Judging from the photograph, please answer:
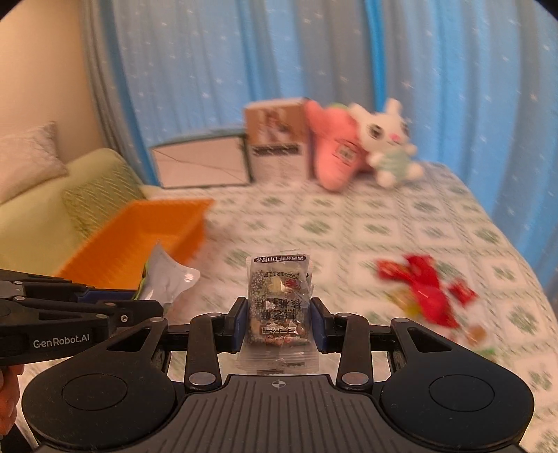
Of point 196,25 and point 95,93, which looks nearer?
point 196,25

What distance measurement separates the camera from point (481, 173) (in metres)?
0.604

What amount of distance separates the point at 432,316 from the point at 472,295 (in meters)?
0.090

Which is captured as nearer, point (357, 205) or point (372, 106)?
point (357, 205)

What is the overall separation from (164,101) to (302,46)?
0.727m

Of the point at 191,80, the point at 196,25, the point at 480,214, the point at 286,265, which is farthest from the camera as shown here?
the point at 191,80

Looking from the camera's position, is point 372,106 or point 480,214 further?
point 372,106

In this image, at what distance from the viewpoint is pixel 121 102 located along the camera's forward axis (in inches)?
43.36

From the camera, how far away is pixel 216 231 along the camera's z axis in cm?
46.3

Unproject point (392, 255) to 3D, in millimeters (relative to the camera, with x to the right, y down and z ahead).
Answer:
(163, 20, 347)

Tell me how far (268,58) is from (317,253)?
2.406 feet

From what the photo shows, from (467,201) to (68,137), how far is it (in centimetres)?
187.1

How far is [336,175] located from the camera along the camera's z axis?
0.502 meters

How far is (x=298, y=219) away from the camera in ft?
1.491

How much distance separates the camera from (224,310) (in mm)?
313

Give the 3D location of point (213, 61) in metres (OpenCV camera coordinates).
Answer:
(-0.233, -0.655, 0.770)

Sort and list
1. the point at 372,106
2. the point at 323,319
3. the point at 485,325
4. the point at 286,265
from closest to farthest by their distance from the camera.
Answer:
1. the point at 323,319
2. the point at 286,265
3. the point at 485,325
4. the point at 372,106

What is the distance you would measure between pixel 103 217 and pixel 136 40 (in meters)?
0.910

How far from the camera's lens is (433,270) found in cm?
28.9

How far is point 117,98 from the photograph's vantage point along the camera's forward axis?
1.081m

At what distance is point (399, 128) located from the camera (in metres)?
0.459

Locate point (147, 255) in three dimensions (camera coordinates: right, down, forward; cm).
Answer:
(-23.5, 2.6, 43.0)

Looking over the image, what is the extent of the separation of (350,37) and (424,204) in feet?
1.556
